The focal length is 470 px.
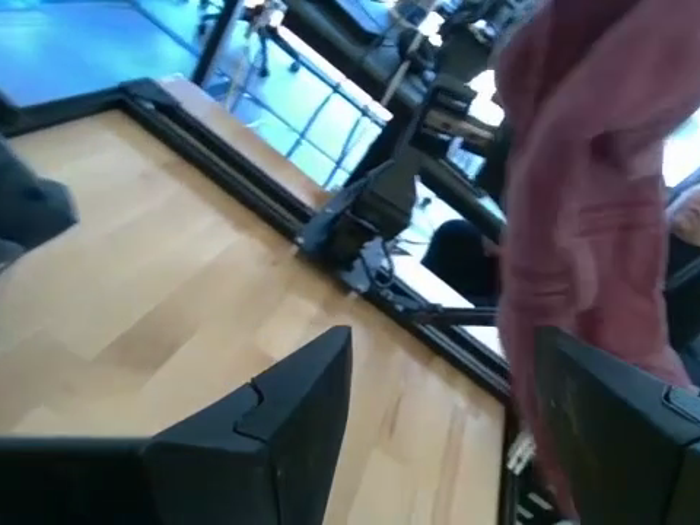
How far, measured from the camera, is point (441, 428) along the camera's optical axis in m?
0.62

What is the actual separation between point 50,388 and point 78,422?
1.44 inches

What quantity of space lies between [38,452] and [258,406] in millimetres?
34

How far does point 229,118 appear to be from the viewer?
0.81 m

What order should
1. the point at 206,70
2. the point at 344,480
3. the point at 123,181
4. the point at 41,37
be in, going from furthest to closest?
the point at 206,70 → the point at 41,37 → the point at 123,181 → the point at 344,480

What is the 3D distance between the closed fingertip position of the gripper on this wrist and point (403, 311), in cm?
59.3

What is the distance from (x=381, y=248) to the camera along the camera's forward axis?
744 millimetres

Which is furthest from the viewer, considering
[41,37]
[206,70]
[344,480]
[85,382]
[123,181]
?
[206,70]

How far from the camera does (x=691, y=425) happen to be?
0.184 feet

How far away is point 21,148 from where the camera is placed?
559 mm

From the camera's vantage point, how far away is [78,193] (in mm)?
558

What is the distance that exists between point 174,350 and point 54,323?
104 mm

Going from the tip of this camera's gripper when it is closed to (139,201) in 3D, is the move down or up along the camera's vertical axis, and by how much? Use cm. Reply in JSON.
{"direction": "up", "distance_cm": 9.3}

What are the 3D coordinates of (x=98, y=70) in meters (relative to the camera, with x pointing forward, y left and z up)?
(2.221, 1.110, 0.854)

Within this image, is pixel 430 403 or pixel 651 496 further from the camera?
pixel 430 403

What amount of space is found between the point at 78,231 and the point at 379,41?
75.6 centimetres

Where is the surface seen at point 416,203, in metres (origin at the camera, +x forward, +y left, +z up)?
(0.618, -0.089, 0.078)

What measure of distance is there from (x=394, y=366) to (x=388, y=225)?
19.3 cm

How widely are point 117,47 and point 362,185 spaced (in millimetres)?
2330

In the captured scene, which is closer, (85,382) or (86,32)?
(85,382)

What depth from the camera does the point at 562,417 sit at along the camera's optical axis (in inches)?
3.35

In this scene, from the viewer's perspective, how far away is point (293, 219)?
709 millimetres

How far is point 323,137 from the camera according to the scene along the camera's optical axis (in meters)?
2.75

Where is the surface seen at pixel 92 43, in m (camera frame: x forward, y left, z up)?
(2.320, 1.185, 1.019)

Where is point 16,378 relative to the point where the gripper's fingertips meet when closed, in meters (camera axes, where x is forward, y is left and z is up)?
(0.296, 0.286, -0.073)

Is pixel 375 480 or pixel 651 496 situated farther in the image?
pixel 375 480

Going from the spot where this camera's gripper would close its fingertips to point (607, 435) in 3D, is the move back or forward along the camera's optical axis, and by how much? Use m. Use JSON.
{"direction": "back", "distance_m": 0.040}
